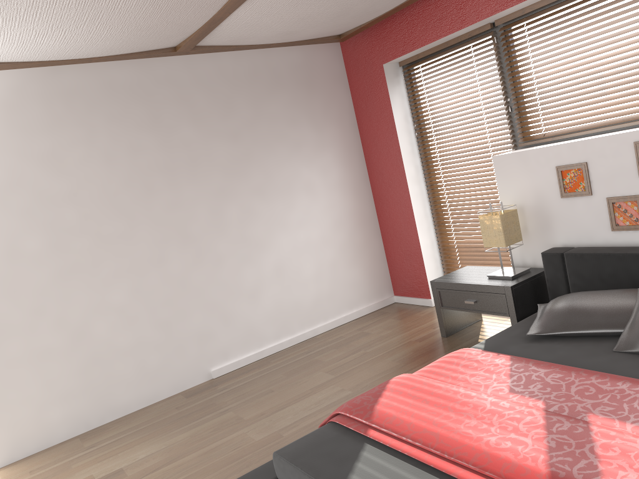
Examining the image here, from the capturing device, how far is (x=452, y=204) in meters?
4.61

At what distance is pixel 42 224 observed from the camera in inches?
144

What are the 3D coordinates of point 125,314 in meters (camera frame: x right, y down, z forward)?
(-1.38, 0.53, 3.92)

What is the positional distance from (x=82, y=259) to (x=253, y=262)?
4.22 feet

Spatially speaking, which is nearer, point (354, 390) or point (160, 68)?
point (354, 390)

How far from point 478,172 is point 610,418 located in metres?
2.65

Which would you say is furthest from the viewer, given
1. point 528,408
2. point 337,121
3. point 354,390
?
point 337,121

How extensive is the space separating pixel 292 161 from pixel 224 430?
2287 millimetres

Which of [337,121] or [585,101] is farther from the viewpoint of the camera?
[337,121]

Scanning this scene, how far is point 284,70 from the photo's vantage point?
4.65 m

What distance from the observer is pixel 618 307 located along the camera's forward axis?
262 centimetres

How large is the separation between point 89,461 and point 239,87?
2.87 meters

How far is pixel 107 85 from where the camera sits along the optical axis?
12.7ft

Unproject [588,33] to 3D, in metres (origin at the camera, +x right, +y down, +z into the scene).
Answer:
(1.65, -1.26, 3.39)

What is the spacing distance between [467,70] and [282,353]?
104 inches

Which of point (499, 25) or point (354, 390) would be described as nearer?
point (354, 390)

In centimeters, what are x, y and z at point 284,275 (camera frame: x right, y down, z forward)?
(-29, 30, 462)

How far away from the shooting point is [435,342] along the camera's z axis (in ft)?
13.0

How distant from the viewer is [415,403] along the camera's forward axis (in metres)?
2.27

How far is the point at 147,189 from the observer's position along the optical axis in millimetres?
4018

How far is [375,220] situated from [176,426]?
2569 mm

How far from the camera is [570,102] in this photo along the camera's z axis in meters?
3.53

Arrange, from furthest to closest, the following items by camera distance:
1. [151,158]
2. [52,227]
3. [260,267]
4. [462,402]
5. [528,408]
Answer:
[260,267]
[151,158]
[52,227]
[462,402]
[528,408]
